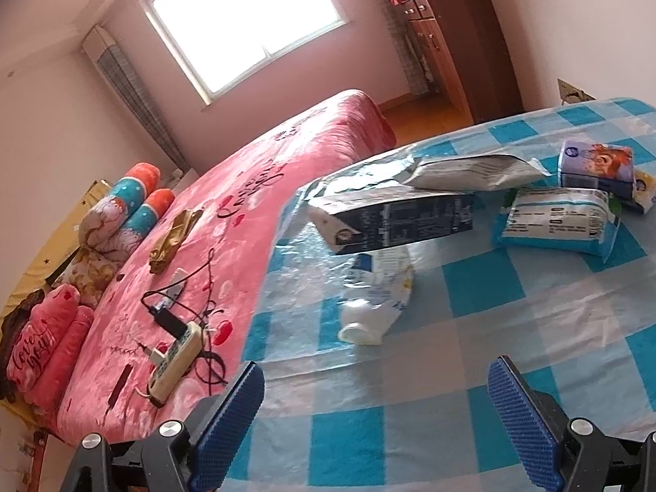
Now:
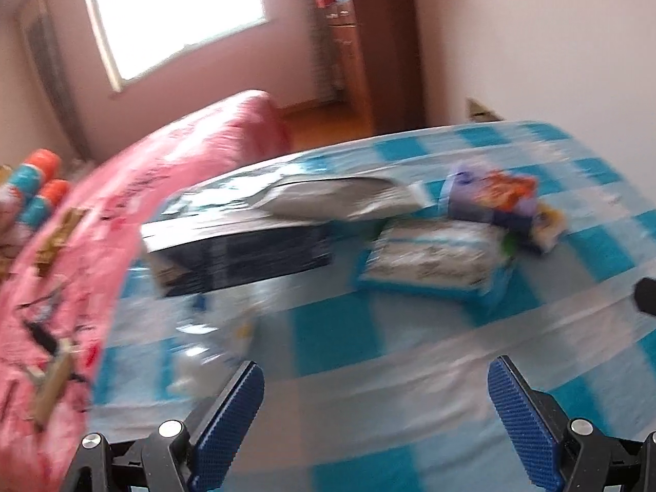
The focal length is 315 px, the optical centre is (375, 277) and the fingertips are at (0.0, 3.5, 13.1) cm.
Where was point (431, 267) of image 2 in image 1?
[557, 224]
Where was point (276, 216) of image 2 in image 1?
[424, 189]
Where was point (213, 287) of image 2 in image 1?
[380, 246]
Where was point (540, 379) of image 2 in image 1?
[647, 315]
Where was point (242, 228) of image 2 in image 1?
[399, 197]
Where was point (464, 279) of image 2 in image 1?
[584, 231]
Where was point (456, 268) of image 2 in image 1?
[577, 223]
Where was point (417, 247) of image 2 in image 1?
[542, 209]
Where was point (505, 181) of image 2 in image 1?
[605, 153]
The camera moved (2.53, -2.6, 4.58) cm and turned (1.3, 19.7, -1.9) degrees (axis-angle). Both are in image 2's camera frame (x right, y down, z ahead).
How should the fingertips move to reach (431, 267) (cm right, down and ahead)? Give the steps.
Same point in image 1: (557, 224)
Lens distortion: too large to triangulate
Depth by eye ≈ 19.7 cm
Right of the camera = (x - centre x) × depth / focal length = (431 - 375) × 19.7 / 315 = 3.5 cm
Down from the camera = (y - centre y) × depth / focal length = (267 - 277) × 19.7 / 315 = -0.6 cm
From the fingertips = (right, down, depth) - fingertips = (3.5, -0.6, 19.7) - (0.0, 3.5, 13.1) = (3.5, -4.1, 6.6) cm
Between the fingers? no
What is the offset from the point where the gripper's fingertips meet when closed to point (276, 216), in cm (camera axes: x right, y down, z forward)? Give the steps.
Same point in image 1: (424, 189)
Lens distortion: too large to triangulate
Depth by eye ≈ 21.2 cm
Right of the camera ≈ -6.9 cm
Down from the camera ≈ -4.3 cm
From the fingertips = (right, down, depth) - fingertips = (-6.9, -4.3, 21.2) - (0.0, 3.5, 13.1) = (-6.9, -7.8, 8.1) cm
Between the fingers? no
